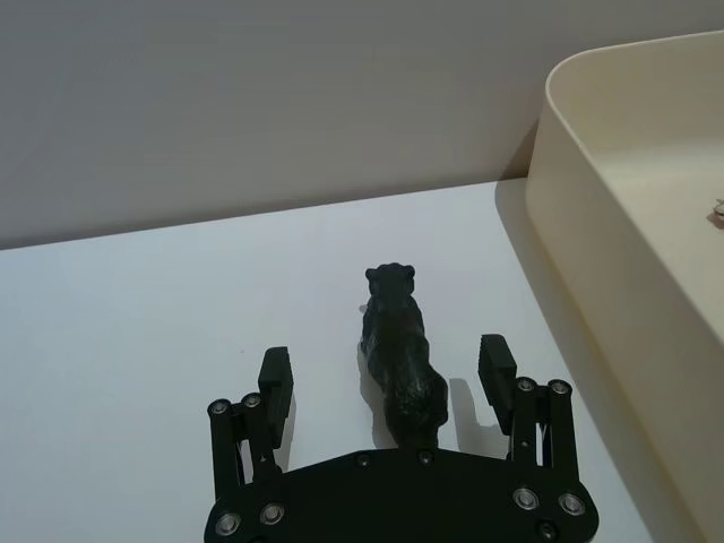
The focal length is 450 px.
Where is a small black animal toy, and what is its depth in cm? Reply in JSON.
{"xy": [398, 351], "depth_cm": 16.3}
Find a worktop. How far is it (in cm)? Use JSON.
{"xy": [136, 339], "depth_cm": 20.9}
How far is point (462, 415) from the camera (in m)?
0.192
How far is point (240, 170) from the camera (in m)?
0.248
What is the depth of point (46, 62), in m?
0.186
